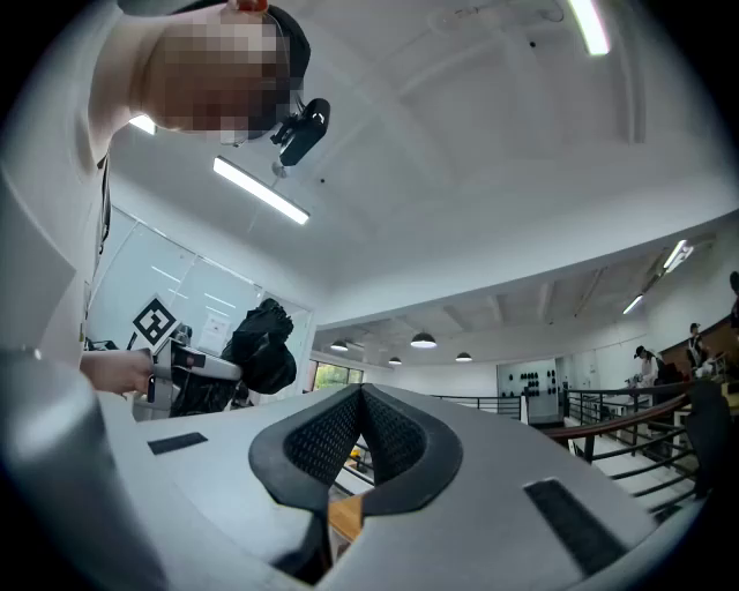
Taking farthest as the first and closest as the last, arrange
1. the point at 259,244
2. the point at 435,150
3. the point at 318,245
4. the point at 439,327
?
1. the point at 439,327
2. the point at 318,245
3. the point at 259,244
4. the point at 435,150

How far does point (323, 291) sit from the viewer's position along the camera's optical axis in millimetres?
3225

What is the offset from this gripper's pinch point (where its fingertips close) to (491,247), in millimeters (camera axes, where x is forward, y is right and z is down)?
(1390, 1209, -525)

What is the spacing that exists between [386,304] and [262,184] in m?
1.954

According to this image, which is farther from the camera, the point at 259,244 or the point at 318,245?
the point at 318,245

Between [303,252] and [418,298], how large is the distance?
7.646ft

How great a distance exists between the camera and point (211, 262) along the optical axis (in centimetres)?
198.6

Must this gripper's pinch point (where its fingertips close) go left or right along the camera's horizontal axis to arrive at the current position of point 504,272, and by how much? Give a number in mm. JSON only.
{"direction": "right", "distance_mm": 1190}

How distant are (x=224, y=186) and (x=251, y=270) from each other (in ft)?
4.787

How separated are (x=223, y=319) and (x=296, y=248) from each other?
171.3 centimetres

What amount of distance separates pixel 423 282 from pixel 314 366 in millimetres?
5876

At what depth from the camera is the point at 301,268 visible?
3018 millimetres

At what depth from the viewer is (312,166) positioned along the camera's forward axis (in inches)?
79.65

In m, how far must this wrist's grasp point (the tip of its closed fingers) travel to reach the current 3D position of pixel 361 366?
8.058

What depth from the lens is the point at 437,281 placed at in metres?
1.788

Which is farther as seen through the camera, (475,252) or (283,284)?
(283,284)

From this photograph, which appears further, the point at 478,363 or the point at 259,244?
the point at 478,363

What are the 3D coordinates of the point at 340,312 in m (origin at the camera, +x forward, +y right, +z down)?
(2.779, -0.482, 0.276)

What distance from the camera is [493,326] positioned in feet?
18.801

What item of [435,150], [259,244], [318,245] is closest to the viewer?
[435,150]

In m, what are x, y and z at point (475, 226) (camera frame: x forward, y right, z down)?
(1.719, 1.183, -0.770)

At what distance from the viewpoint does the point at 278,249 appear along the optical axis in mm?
2792

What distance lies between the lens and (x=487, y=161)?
1615mm

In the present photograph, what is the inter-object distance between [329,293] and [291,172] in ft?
7.024

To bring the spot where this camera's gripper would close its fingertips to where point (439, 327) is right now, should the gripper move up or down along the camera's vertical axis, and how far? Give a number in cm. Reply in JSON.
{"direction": "down", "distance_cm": 111.4}

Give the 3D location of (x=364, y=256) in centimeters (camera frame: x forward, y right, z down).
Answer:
(298.9, -9.8, -66.8)

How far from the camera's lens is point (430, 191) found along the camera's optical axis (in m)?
2.188
